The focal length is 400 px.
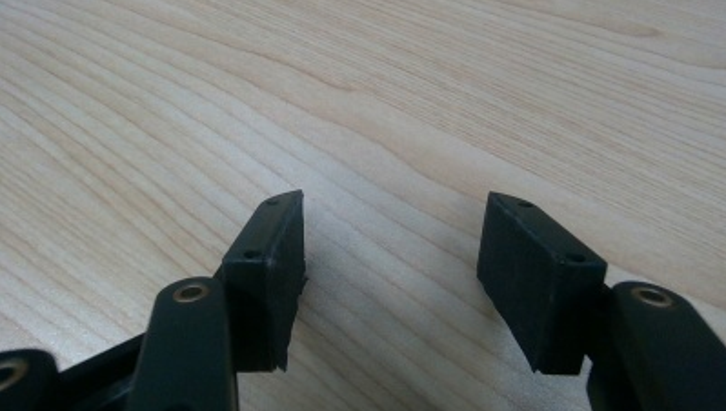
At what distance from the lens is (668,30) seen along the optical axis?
0.535ft

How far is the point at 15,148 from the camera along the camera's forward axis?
0.128m

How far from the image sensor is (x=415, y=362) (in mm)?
96

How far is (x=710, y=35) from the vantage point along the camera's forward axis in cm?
16.2

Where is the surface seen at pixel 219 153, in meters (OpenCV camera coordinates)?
(-0.047, -0.017, 0.128)

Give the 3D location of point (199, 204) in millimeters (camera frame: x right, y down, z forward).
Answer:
(-49, 0, 118)

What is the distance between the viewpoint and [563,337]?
7.0cm

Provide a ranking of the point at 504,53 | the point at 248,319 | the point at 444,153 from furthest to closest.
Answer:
the point at 504,53
the point at 444,153
the point at 248,319

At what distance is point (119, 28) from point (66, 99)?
4.1cm

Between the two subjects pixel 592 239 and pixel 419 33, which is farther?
pixel 419 33

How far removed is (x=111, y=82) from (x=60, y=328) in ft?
0.298

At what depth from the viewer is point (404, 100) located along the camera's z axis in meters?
0.141

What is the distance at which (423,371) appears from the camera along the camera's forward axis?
0.312 ft

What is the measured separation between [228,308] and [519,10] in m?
0.169

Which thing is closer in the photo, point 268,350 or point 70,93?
point 268,350

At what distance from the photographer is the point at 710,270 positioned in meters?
0.110

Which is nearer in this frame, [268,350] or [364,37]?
[268,350]

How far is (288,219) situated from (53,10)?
169 mm

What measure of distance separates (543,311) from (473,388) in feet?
0.114

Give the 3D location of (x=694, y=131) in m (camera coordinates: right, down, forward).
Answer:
(0.112, -0.025, 0.135)

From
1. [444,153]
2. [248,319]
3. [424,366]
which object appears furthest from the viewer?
[444,153]

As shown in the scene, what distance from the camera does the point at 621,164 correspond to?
12.8cm

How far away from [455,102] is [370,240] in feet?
0.204
